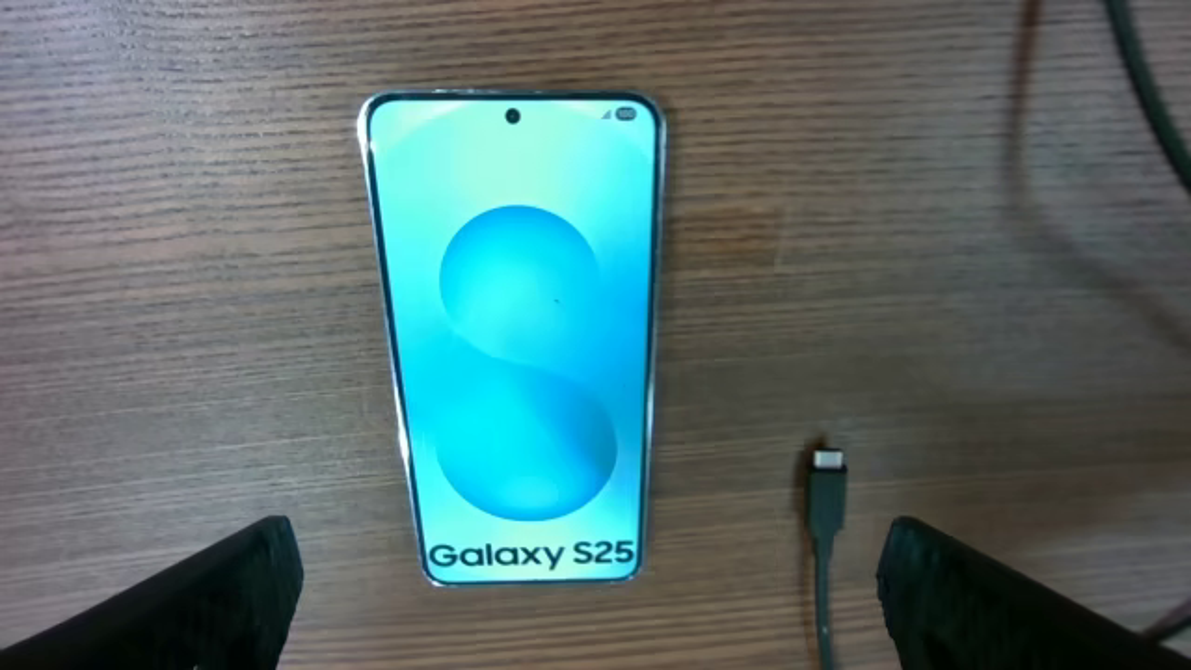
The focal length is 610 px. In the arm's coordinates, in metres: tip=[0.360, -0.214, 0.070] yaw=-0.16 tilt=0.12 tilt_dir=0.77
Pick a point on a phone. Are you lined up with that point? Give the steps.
Phone: pixel (514, 175)
Going straight down, the gripper lands at: (574, 365)
Gap right in the picture ≈ -0.014 m
Gap up in the picture ≈ 0.049 m
Picture right, in the arm's axes = (cos(yaw), sin(yaw)) = (cos(-0.16), sin(-0.16)) = (0.987, -0.159)
Picture up, in the arm's axes = (-sin(yaw), cos(yaw)) = (0.159, 0.987)
Move = gap right × picture right + gap up × picture up = -0.014 × (0.987, -0.159) + 0.049 × (0.159, 0.987) = (-0.006, 0.051) m
New position = tip + move = (0.360, -0.214) + (-0.006, 0.051) = (0.354, -0.163) m
Distance to move = √((-0.006)² + 0.051²) = 0.051 m
Lined up (within 0.02 m)? 0.051 ≥ 0.02, so no
